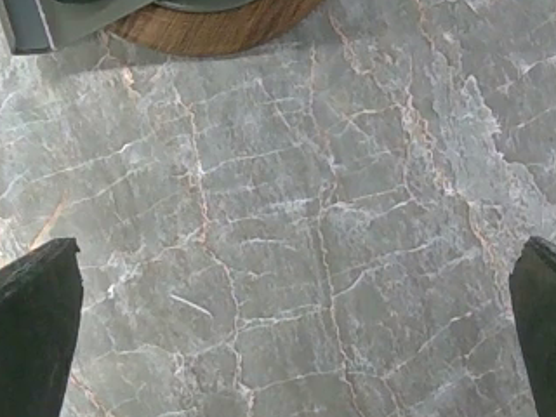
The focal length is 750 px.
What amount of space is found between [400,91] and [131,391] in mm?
122

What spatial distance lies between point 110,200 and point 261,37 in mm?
65

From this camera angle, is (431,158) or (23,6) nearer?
(23,6)

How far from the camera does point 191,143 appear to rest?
0.224 meters

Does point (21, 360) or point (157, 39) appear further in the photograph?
point (157, 39)

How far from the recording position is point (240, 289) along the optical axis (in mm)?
229

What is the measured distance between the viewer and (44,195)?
0.720 feet

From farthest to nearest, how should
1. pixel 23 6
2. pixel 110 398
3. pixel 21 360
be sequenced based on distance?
pixel 110 398
pixel 23 6
pixel 21 360

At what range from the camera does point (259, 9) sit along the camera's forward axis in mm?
214

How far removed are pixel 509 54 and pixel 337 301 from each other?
0.095 metres

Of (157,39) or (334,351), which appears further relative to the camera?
(334,351)

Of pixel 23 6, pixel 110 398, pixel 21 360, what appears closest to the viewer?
pixel 21 360

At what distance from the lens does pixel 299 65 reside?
0.226m

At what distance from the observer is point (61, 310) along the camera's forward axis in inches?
5.44

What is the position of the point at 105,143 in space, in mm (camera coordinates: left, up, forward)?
(50, 19, 221)

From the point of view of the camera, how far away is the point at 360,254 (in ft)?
0.764

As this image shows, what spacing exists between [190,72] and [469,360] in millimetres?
126

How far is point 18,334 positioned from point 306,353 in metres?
0.127

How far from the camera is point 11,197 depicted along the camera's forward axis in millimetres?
218

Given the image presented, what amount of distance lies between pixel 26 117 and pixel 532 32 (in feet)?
0.517

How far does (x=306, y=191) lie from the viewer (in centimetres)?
22.9

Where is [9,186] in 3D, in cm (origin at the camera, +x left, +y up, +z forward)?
(7.7, 0.6, 21.8)

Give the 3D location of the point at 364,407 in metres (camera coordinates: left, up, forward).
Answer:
(-0.027, -0.062, 0.236)
